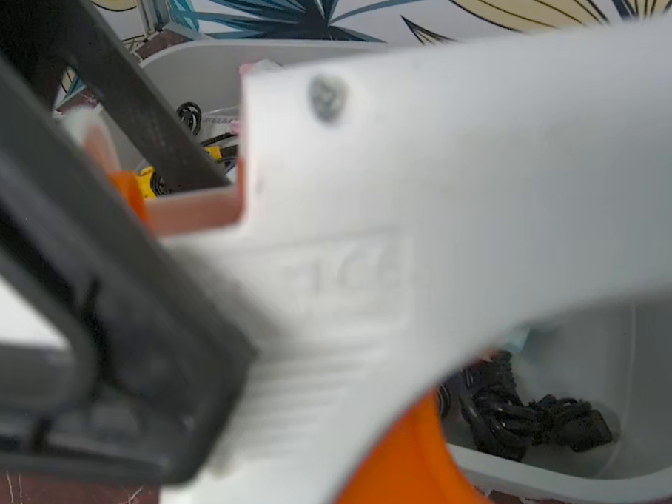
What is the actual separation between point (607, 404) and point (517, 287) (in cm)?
35.8

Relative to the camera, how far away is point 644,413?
0.349 meters

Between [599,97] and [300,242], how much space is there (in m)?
0.031

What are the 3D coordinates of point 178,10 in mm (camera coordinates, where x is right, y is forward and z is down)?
(-235, 720, -333)

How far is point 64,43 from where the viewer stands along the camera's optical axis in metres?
0.093

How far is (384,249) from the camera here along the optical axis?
0.054 m

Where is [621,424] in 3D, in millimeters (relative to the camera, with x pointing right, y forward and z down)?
(168, 357, 101)

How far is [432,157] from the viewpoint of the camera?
2.11 inches

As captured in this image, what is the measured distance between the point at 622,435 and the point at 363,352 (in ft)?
1.148

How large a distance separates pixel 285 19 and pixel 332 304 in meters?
0.622

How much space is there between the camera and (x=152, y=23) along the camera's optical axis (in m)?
0.740

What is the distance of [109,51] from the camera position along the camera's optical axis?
9.4 cm

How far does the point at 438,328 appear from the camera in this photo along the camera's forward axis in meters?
0.057

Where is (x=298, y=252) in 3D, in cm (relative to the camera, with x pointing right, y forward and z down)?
(-0.4, 5.2, 0.0)

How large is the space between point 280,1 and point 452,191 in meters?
0.614

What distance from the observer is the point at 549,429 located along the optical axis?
32.9cm

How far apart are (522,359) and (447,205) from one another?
1.198 feet

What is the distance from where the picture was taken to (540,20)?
464 millimetres
